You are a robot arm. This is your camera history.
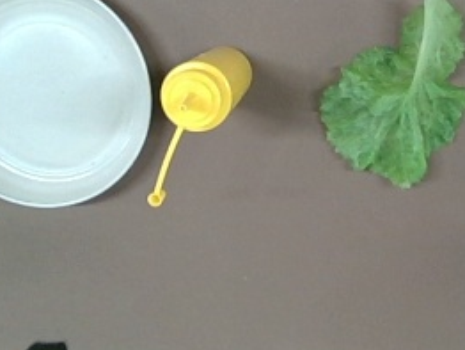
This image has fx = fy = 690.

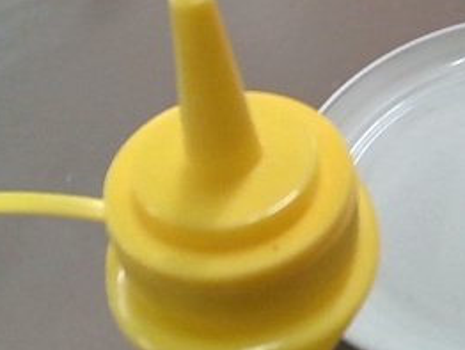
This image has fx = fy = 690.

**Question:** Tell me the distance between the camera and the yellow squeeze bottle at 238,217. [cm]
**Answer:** 8.9 cm

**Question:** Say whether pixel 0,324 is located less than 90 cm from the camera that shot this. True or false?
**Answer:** True

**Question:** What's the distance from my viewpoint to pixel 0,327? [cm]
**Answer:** 39.4 cm

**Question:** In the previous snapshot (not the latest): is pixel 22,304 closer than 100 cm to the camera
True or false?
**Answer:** True

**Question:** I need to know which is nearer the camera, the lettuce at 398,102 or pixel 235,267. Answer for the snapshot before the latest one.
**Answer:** The lettuce at 398,102

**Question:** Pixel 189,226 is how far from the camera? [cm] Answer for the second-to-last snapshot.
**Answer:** 64.0 cm

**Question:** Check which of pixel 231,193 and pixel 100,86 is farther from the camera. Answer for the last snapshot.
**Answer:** Pixel 100,86

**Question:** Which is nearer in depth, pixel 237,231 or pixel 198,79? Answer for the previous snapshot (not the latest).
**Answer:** Pixel 198,79

